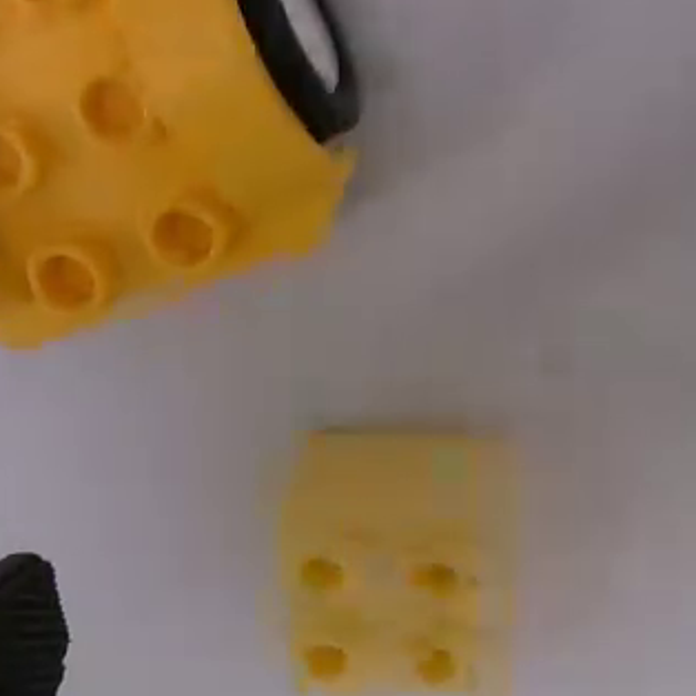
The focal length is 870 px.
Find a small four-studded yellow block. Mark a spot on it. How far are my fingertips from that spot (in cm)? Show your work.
Where the fingertips would meet: pixel (476, 599), depth ≈ 9.5 cm
Small four-studded yellow block: pixel (402, 570), depth ≈ 11.6 cm
Ahead = object depth - fingertip depth = 11.6 - 9.5 = 2.1 cm
Right of the fingertips ≈ -1.0 cm
Down from the fingertips ≈ 0.4 cm
Total distance = √(ahead² + right² + down²) = √(2.1² + (-1.0)² + 0.4²) = 2.4 cm
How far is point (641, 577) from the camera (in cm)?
14.2
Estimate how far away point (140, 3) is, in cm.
8.1
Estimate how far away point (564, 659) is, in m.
0.15
